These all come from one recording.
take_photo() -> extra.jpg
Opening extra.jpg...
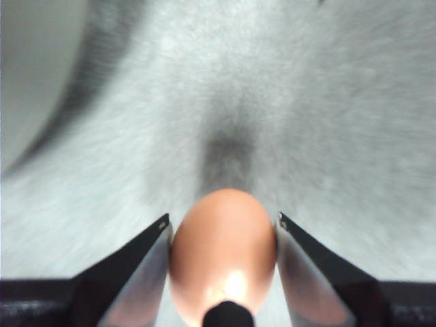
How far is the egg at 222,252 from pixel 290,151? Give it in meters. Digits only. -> 0.069
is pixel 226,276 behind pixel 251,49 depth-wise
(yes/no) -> no
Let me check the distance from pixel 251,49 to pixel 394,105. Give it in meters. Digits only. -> 0.072
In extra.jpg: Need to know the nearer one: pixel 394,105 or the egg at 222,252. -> egg at 222,252
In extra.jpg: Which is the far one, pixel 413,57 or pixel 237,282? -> pixel 413,57
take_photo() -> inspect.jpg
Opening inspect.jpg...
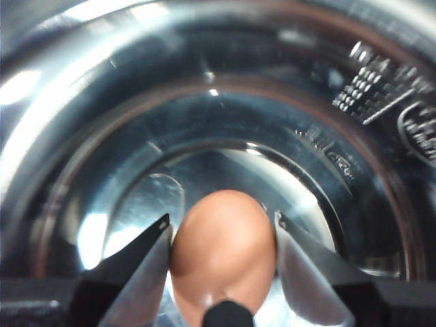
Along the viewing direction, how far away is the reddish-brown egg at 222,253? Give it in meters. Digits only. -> 0.108
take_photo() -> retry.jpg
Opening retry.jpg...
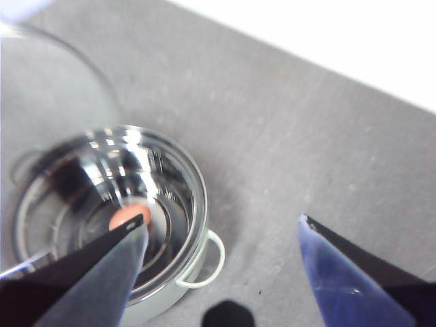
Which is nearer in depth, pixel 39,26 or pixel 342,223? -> pixel 342,223
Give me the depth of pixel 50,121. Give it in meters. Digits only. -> 0.594
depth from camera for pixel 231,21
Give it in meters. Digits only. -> 0.769
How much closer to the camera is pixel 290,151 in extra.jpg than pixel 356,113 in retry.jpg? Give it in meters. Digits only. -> 0.499
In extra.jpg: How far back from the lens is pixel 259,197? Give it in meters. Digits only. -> 0.157
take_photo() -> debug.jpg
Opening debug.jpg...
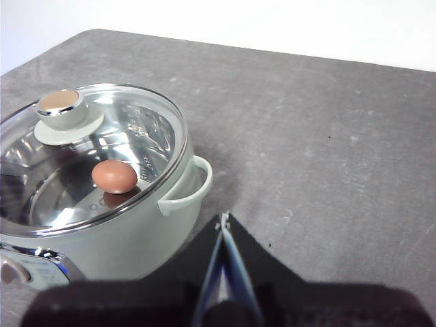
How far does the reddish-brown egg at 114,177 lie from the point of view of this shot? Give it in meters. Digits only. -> 0.358
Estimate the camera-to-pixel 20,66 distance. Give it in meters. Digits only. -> 0.813
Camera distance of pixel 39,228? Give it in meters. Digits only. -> 0.269
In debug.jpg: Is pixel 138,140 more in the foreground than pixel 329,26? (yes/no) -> yes
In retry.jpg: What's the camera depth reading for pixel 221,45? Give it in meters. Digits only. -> 0.737
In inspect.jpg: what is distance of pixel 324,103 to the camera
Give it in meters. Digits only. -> 0.142
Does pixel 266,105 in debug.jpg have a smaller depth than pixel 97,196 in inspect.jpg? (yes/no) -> no
